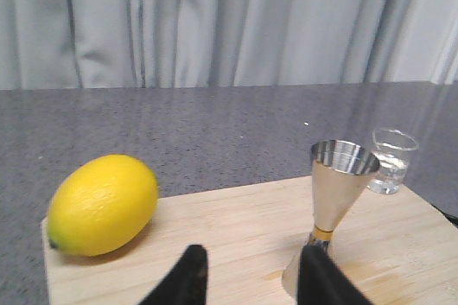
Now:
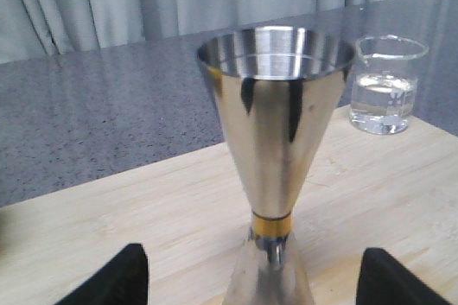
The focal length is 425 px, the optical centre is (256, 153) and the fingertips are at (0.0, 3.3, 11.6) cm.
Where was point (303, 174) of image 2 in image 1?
[345, 212]
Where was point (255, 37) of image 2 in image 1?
[336, 144]
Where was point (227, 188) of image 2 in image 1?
[281, 212]
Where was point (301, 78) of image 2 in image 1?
[356, 173]
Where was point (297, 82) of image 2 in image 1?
[354, 175]
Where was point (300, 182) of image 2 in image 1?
[342, 216]
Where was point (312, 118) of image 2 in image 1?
[356, 190]
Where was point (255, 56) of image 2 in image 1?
[333, 152]
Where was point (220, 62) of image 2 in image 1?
[318, 153]
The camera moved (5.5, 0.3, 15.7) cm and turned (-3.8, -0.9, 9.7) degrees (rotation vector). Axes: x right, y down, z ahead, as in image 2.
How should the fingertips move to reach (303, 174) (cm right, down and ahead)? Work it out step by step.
Match in image 1: (345, 212)
Lens distortion: small
Corrected for the turn = (345, 212) rotated by (3.8, 0.9, -9.7) degrees = (358, 167)
Parallax in x = 358 - 303 = 55 px
Pixels from centre = 358 - 256 = 102 px
Depth = (focal length * move right - pixels from centre * move ahead) / parallax = (425 * 5.5 - 102 * 15.7) / 55 = (2337.5 - 1601.4) / 55 = 736.1 / 55 = 13.4 cm
Right of the camera = (x - centre x) * depth / focal length = (303 - 256) * 13.4 / 425 = 1.5 cm
Down from the camera = (y - centre y) * depth / focal length = (174 - 153) * 13.4 / 425 = 0.7 cm
Offset = (right, down, depth) - fingertips = (1.5, 0.7, 13.4) - (0.0, 3.3, 11.6) = (1.5, -2.6, 1.8) cm
If I closed now, would that point be between the fingertips? no
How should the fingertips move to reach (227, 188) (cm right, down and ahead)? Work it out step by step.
Match in image 1: (281, 212)
Lens distortion: small
Corrected for the turn = (281, 212) rotated by (3.8, 0.9, -9.7) degrees = (295, 178)
Parallax in x = 295 - 227 = 68 px
Pixels from centre = 295 - 256 = 39 px
Depth = (focal length * move right - pixels from centre * move ahead) / parallax = (425 * 5.5 - 39 * 15.7) / 68 = (2337.5 - 612.3) / 68 = 1725.2 / 68 = 25.4 cm
Right of the camera = (x - centre x) * depth / focal length = (227 - 256) * 25.4 / 425 = -1.7 cm
Down from the camera = (y - centre y) * depth / focal length = (188 - 153) * 25.4 / 425 = 2.1 cm
Offset = (right, down, depth) - fingertips = (-1.7, 2.1, 25.4) - (0.0, 3.3, 11.6) = (-1.7, -1.2, 13.8) cm
If I closed now, would that point be between the fingertips? no
